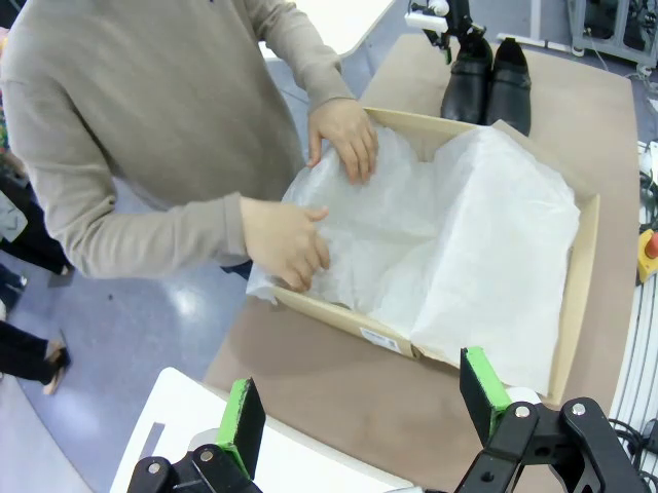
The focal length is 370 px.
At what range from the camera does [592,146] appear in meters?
0.558

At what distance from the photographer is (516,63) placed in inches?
23.66

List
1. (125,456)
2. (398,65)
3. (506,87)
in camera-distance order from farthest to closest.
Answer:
(398,65), (506,87), (125,456)

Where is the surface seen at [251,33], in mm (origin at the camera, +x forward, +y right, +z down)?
(569, -137, -385)

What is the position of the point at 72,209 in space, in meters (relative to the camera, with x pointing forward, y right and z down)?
(0.415, -0.343, -0.058)

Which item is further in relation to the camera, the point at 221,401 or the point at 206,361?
the point at 206,361

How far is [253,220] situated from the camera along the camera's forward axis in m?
0.458

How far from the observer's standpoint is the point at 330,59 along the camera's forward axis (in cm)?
56.6

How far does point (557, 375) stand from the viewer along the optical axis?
0.404 meters

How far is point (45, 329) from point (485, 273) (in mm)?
3005

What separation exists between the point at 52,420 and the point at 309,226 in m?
2.567

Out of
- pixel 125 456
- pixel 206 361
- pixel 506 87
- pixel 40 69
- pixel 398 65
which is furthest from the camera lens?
pixel 206 361

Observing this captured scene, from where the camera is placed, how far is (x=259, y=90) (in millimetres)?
603

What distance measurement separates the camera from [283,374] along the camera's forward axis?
0.548 m

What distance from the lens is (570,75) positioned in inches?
25.37

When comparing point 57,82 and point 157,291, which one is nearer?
point 57,82

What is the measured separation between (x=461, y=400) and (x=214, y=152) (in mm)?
524

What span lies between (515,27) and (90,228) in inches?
104.76

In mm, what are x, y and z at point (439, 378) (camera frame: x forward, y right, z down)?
(480, 151, 174)

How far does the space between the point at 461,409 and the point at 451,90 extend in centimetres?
55.3

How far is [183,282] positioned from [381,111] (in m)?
1.687

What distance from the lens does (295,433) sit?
1.489 feet

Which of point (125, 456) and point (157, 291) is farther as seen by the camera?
point (157, 291)
